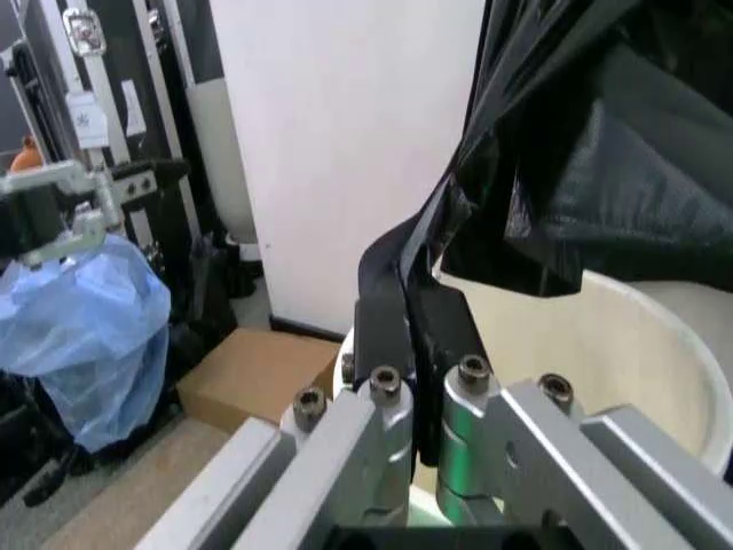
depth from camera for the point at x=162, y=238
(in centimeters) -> 112.7 cm.
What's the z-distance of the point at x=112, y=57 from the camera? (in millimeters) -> 979 mm.
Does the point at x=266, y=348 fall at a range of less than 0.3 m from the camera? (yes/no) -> No.
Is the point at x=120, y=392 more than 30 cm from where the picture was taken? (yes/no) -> Yes.
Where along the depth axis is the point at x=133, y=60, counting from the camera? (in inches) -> 39.9 in.
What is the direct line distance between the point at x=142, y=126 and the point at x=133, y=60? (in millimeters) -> 130 mm.
